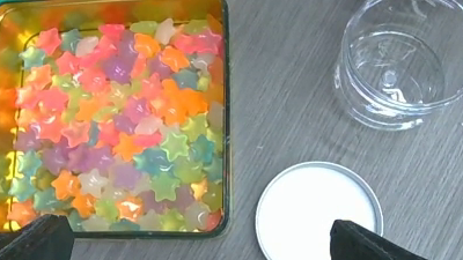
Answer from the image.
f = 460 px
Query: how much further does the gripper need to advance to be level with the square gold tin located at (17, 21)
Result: 22.6cm.
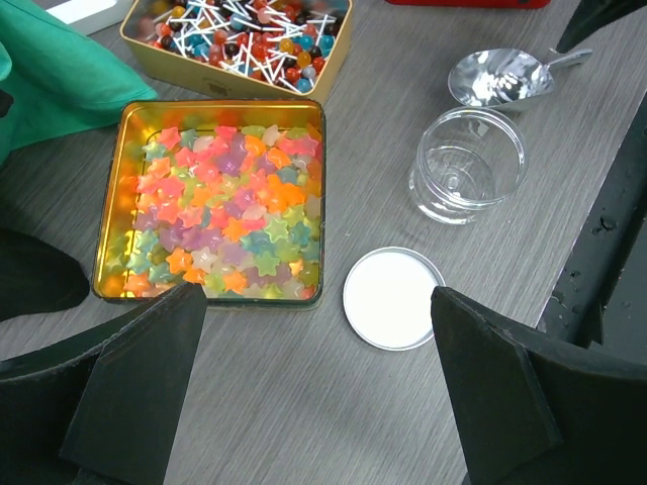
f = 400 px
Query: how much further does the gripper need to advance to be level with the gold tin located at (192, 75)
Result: 27.4cm.
